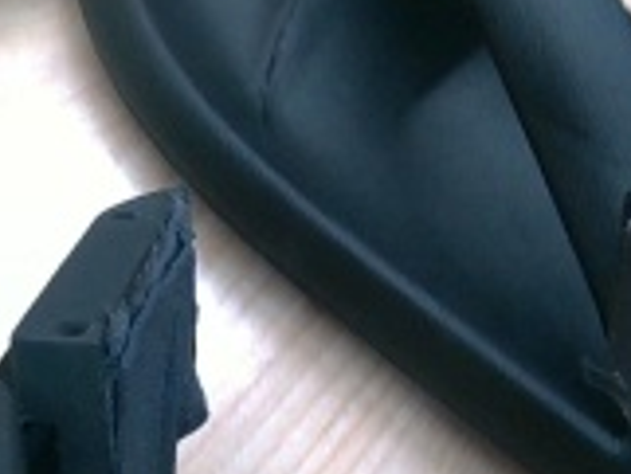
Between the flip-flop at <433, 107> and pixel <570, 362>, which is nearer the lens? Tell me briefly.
pixel <570, 362>
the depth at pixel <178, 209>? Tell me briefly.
Maybe 9.9 cm.
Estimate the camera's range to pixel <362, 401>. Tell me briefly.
I'd estimate 17.1 cm.
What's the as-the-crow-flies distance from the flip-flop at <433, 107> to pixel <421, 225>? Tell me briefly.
That's roughly 3.2 cm.
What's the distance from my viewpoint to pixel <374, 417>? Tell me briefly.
Somewhere near 17.0 cm.
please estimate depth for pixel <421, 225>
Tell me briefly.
Close to 17.1 cm.
